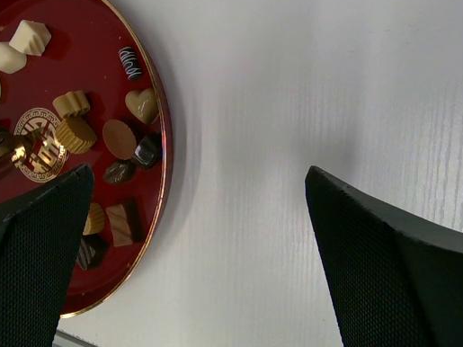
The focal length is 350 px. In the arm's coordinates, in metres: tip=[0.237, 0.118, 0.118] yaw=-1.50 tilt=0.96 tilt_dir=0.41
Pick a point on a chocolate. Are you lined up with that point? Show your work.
Chocolate: pixel (120, 172)
Going straight down, the gripper lands at: (265, 158)
Error right in the picture ≈ -0.113 m
Error up in the picture ≈ -0.013 m
Picture right, in the arm's axes = (cos(yaw), sin(yaw)) = (cos(-1.50), sin(-1.50)) = (0.071, -0.997)
Picture up, in the arm's axes = (-sin(yaw), cos(yaw)) = (0.997, 0.071)
Move = error right · picture right + error up · picture up = -0.113 · (0.071, -0.997) + (-0.013) · (0.997, 0.071) = (-0.021, 0.112) m
New position = tip + move = (0.237, 0.118) + (-0.021, 0.112) = (0.216, 0.230) m
Distance to move = √((-0.021)² + 0.112²) = 0.114 m
Lined up (within 0.02 m)? 0.114 ≥ 0.02, so no
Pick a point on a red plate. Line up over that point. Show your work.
Red plate: pixel (80, 59)
Going straight down, the gripper lands at: (265, 158)
Error right in the picture ≈ -0.163 m
Error up in the picture ≈ 0.082 m
Picture right, in the arm's axes = (cos(yaw), sin(yaw)) = (cos(-1.50), sin(-1.50)) = (0.071, -0.997)
Picture up, in the arm's axes = (-sin(yaw), cos(yaw)) = (0.997, 0.071)
Move = error right · picture right + error up · picture up = -0.163 · (0.071, -0.997) + 0.082 · (0.997, 0.071) = (0.070, 0.168) m
New position = tip + move = (0.237, 0.118) + (0.070, 0.168) = (0.307, 0.286) m
Distance to move = √(0.070² + 0.168²) = 0.182 m
Already lined up (within 0.02 m)? 0.182 ≥ 0.02, so no
